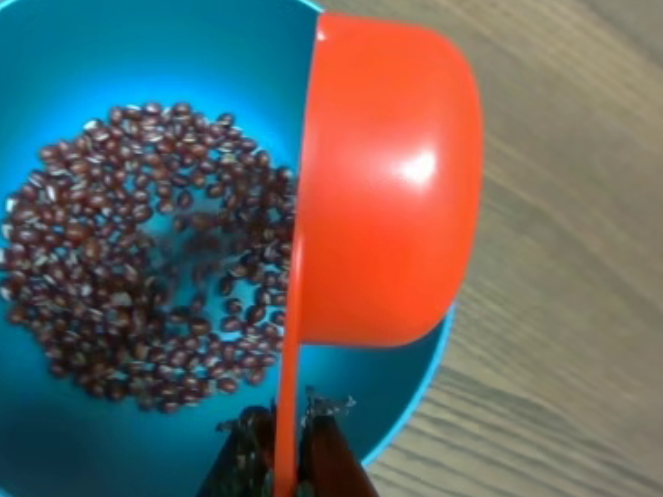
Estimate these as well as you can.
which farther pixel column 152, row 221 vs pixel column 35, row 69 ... pixel column 152, row 221
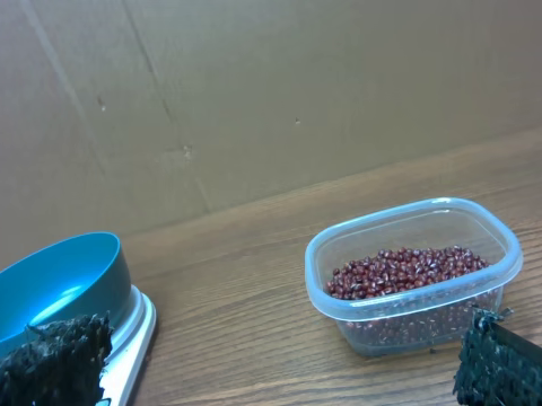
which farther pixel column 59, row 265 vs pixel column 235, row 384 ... pixel column 59, row 265
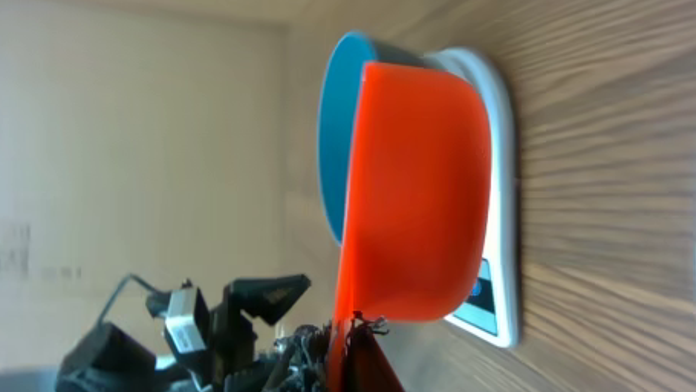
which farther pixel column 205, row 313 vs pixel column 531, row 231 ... pixel column 205, row 313
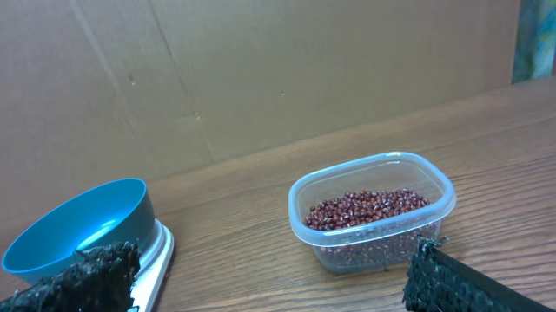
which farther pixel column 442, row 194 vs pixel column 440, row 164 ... pixel column 440, row 164
